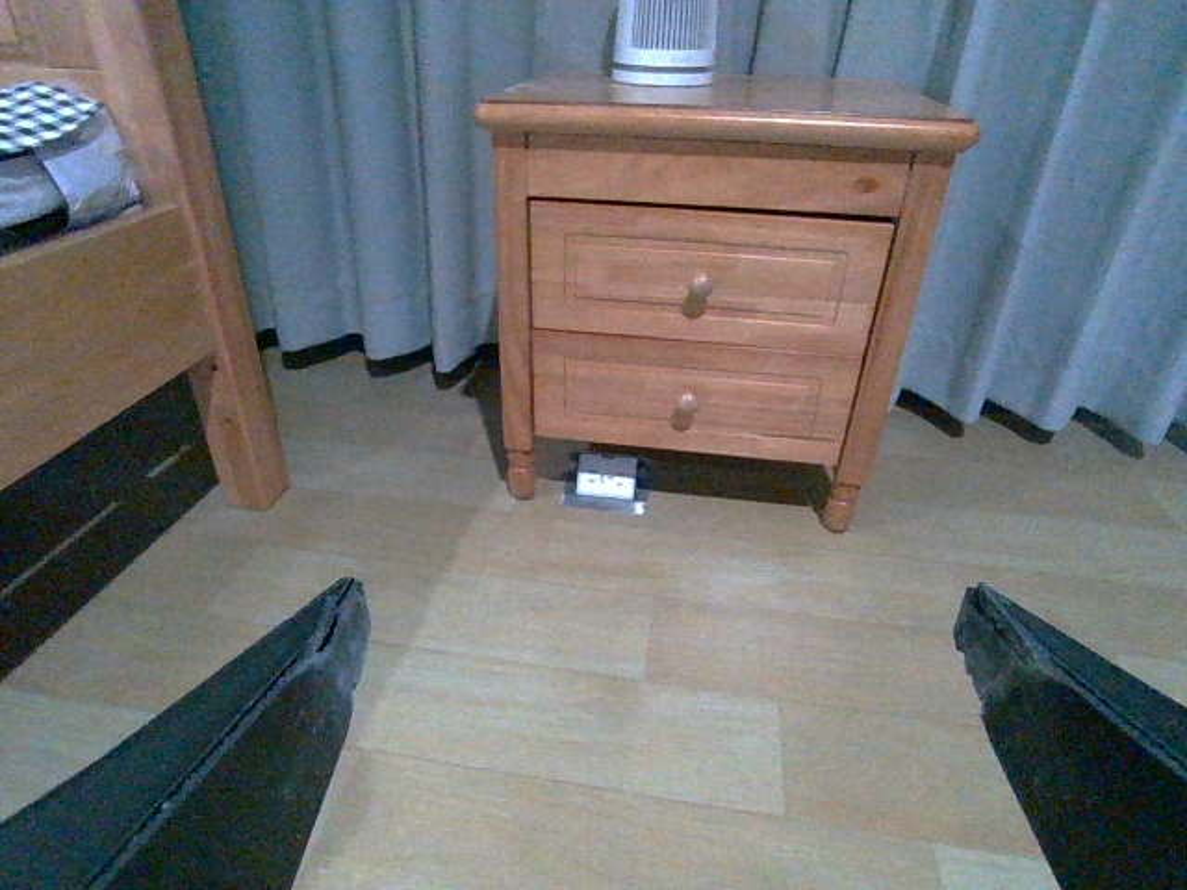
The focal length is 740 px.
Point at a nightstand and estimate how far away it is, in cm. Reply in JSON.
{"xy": [714, 245], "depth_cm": 76.3}
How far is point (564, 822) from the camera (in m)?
0.61
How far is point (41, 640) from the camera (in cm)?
73.4
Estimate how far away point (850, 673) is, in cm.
74.5
